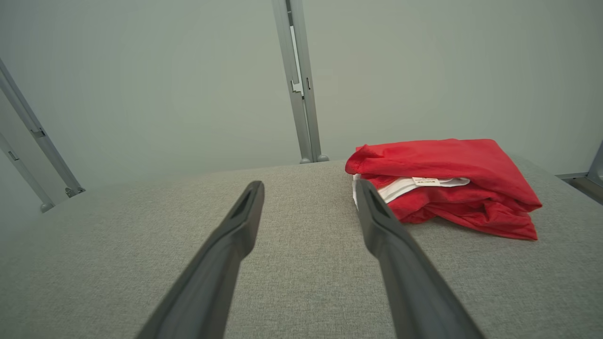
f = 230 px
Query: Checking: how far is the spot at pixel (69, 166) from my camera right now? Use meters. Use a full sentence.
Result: The spot at pixel (69, 166) is at a depth of 0.798 m.
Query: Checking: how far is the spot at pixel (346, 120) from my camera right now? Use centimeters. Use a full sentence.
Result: The spot at pixel (346, 120) appears at a camera distance of 64.1 cm.
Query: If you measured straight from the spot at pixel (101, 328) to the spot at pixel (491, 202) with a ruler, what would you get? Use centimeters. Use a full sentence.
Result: Measured point to point, the spot at pixel (101, 328) and the spot at pixel (491, 202) are 41.8 cm apart.
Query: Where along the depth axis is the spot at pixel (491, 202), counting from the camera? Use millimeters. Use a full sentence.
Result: Seen from the camera, the spot at pixel (491, 202) lies at a depth of 239 mm.
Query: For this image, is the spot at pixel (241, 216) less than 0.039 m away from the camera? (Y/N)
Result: N
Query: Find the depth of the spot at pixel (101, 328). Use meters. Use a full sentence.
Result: Seen from the camera, the spot at pixel (101, 328) lies at a depth of 0.216 m.
